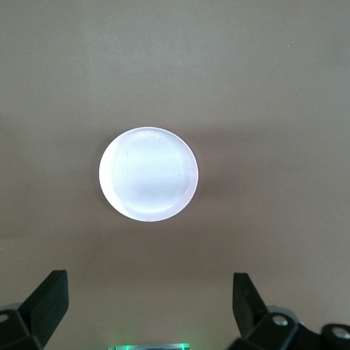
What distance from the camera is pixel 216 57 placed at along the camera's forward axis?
1.613 ft

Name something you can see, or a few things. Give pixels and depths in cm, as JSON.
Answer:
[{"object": "pink plate", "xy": [149, 173], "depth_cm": 54.5}]

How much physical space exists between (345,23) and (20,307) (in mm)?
603

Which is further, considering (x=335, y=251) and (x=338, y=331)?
(x=335, y=251)

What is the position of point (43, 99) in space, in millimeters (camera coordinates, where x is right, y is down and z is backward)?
(-235, -135, -500)

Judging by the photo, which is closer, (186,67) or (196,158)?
(186,67)

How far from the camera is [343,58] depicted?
50.0 centimetres

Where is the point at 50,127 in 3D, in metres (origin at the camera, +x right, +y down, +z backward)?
(-0.228, -0.088, -0.514)

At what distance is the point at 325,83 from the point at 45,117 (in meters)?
0.511

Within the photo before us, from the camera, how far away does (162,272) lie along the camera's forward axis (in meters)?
0.609

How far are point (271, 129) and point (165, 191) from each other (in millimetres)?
232

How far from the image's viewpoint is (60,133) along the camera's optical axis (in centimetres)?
51.8

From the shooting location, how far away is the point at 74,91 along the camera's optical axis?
0.499 metres

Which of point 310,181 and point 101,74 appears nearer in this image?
point 101,74

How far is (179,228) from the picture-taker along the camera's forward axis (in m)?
0.581

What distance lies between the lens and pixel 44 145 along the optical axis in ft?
1.717

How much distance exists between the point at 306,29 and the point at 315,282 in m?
0.521

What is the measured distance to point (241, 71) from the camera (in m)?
0.500
